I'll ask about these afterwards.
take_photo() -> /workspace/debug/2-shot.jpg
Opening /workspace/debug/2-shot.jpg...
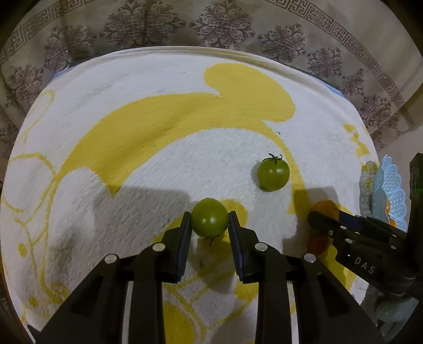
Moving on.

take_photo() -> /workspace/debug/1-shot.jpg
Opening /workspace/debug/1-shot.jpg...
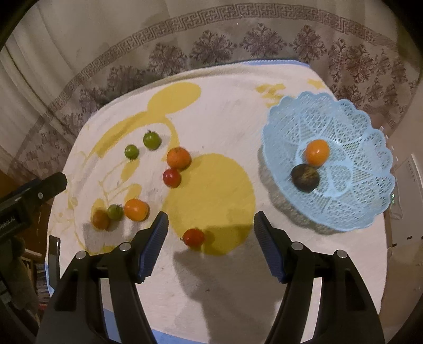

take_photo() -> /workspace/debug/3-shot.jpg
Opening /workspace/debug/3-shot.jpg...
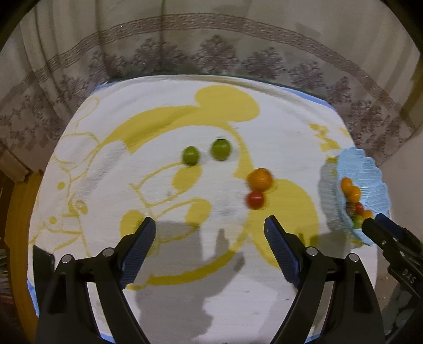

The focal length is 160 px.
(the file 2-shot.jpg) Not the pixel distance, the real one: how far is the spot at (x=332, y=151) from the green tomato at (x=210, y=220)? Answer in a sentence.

The direct distance between the spot at (x=332, y=151) and the green tomato at (x=210, y=220) works out to 24.0 cm.

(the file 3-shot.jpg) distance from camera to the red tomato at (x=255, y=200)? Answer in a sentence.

Measured from the camera, the red tomato at (x=255, y=200) is 23.4 cm away.

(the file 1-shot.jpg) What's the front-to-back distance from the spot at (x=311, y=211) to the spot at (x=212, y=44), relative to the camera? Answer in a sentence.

The range offset of the spot at (x=212, y=44) beyond the spot at (x=311, y=211) is 21.3 cm.

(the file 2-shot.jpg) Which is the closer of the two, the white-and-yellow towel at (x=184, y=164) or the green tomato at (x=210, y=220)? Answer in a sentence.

Between the white-and-yellow towel at (x=184, y=164) and the green tomato at (x=210, y=220), the one that comes first in depth is the green tomato.

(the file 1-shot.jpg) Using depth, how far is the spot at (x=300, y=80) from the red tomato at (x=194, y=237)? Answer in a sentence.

distance from the spot at (x=300, y=80) to the red tomato at (x=194, y=237) is roughly 38.4 cm

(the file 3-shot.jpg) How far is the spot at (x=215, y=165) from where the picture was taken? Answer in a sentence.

From the lens, the spot at (x=215, y=165) is about 27.7 cm away.

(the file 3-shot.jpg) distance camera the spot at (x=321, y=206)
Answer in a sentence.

The estimated depth of the spot at (x=321, y=206) from the camera is 24.9 cm.

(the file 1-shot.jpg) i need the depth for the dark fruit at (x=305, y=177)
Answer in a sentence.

The dark fruit at (x=305, y=177) is at a depth of 18.0 cm.

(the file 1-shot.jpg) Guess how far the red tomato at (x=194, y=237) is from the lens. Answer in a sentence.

The distance between the lens and the red tomato at (x=194, y=237) is 19.8 cm.

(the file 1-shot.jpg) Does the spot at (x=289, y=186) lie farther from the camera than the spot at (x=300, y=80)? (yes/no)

no

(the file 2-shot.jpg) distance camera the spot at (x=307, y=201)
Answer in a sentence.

Measured from the camera, the spot at (x=307, y=201) is 17.6 cm away.

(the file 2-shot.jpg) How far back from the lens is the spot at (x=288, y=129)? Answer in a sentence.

The range from the camera to the spot at (x=288, y=129) is 20.6 cm.

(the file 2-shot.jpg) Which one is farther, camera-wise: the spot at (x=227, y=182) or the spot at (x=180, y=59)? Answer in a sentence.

Ranking the spot at (x=227, y=182) and the spot at (x=180, y=59) by depth, the farther comes out as the spot at (x=180, y=59).

